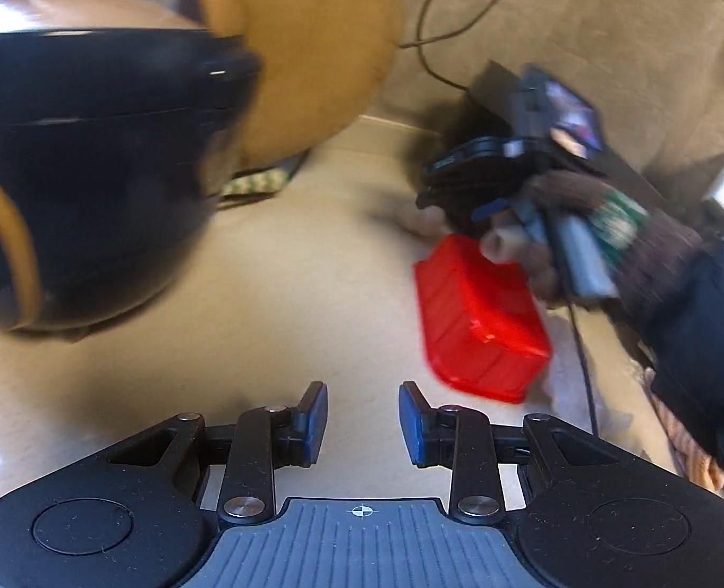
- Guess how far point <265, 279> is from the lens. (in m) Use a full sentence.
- The estimated depth of point <265, 279> from the camera is 0.323 meters.
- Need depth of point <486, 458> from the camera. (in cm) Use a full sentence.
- Point <486, 458> appears at a camera distance of 7.6 centimeters.
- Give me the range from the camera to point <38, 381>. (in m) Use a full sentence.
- The range from the camera to point <38, 381> is 0.176 meters.
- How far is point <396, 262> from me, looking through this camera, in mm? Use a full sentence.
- Point <396, 262> appears at a camera distance of 422 millimeters.
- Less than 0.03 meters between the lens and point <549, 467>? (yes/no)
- no
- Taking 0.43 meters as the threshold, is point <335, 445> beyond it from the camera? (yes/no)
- no
